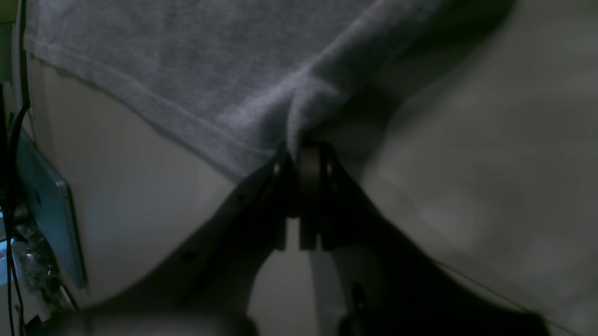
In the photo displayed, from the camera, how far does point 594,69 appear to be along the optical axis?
2.39 inches
